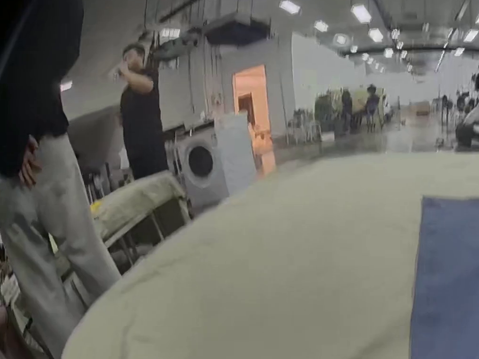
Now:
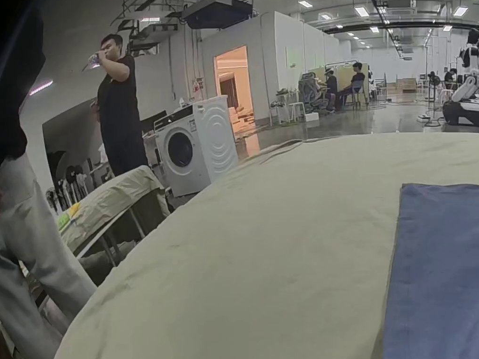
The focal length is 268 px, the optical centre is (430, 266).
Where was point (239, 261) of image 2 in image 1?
[272, 255]
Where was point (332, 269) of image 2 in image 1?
[363, 263]
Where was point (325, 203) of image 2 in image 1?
[351, 211]
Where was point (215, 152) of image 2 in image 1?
[234, 166]
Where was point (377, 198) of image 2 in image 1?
[399, 207]
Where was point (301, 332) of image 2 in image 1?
[336, 312]
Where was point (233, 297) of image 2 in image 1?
[268, 284]
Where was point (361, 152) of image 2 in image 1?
[381, 168]
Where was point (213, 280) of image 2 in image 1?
[247, 271]
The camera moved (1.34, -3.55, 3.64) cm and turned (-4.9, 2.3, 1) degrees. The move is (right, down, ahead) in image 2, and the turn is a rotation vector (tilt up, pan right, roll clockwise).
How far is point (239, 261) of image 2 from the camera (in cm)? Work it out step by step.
In image 1: (272, 255)
Lens distortion: too large to triangulate
Estimated depth ≈ 31.9 cm
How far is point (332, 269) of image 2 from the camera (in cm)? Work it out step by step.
In image 1: (363, 263)
Lens distortion: small
With the camera's turn undone = (363, 263) rotated by (4.9, -2.3, -1) degrees = (351, 241)
Disparity in y = 241 − 269 = -28 px
Pixels from centre = 241 − 266 = -25 px
Depth = (focal length × move down − pixels from centre × move ahead) ÷ disparity = (268 × (-3.55) − (-25) × 3.64) ÷ (-28) = (-951.4 − (-91)) ÷ (-28) = -860.4 ÷ (-28) = 30.7 cm
